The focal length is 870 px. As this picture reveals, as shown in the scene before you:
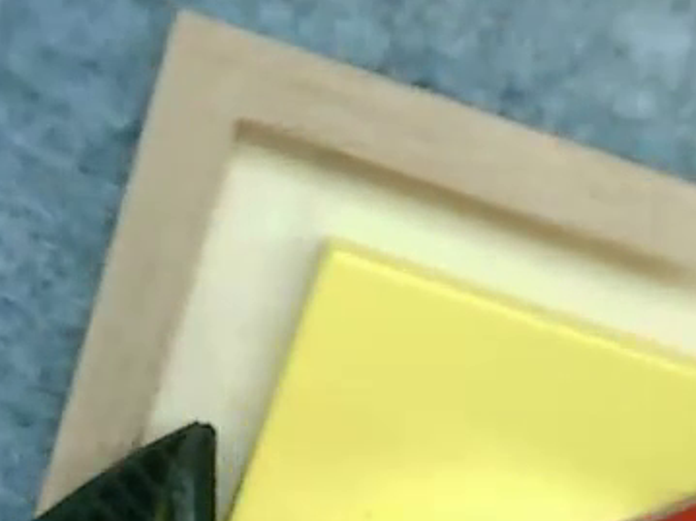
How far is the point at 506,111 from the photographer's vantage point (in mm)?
110

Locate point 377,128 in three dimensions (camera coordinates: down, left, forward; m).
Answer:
(-0.015, -0.003, 0.102)

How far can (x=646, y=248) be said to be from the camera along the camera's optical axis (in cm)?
10.8

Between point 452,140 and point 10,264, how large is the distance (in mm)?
59

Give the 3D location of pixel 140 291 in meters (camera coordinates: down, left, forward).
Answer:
(0.004, 0.026, 0.107)

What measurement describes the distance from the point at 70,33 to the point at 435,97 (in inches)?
1.77

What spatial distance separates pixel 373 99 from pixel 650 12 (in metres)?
0.035

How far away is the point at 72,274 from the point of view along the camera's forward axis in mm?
113

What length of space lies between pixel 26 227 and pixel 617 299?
0.253ft

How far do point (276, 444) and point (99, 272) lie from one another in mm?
33

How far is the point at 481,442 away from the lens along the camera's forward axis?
0.356ft

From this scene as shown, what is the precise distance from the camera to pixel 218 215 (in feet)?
0.364

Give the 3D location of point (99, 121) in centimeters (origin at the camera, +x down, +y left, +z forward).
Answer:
(-1.8, 3.1, 10.8)

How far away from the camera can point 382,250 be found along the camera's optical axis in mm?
113

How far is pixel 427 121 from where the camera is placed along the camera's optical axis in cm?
10.2

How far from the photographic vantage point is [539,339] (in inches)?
4.24

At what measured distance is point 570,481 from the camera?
112 millimetres

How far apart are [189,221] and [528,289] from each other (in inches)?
1.74
